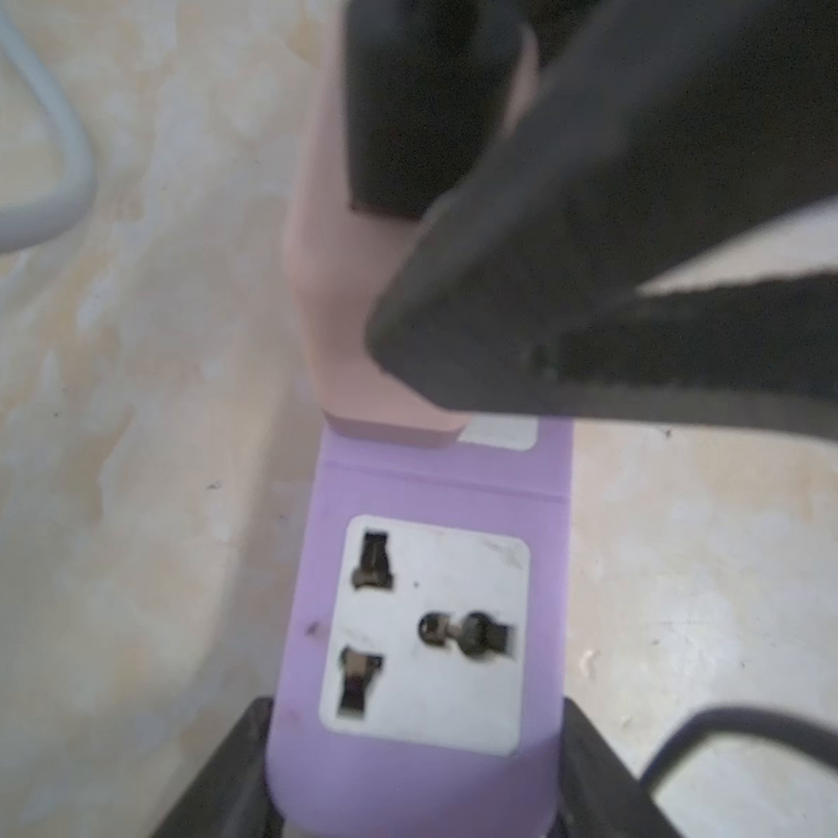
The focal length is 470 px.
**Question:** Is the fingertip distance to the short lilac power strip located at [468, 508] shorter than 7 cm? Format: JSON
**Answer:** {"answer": true}

